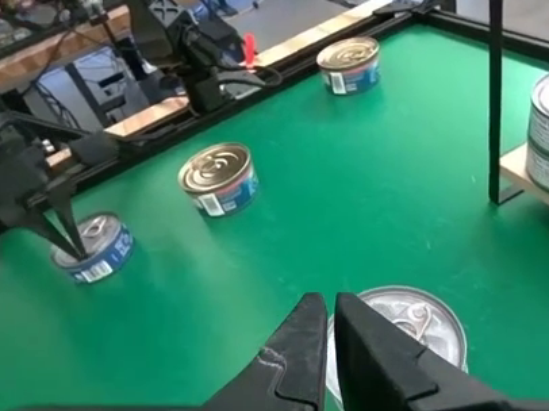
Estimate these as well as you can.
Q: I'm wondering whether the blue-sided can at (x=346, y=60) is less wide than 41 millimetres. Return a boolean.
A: false
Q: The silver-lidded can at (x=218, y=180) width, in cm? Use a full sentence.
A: The breadth of the silver-lidded can at (x=218, y=180) is about 7.6 centimetres.
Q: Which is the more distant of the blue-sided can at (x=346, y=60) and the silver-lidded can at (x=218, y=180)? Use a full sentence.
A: Between the blue-sided can at (x=346, y=60) and the silver-lidded can at (x=218, y=180), the object deeper in the scene is the blue-sided can.
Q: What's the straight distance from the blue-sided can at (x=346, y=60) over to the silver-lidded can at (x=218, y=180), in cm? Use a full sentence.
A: Measured in 3D, the distance from the blue-sided can at (x=346, y=60) to the silver-lidded can at (x=218, y=180) is 26.1 centimetres.
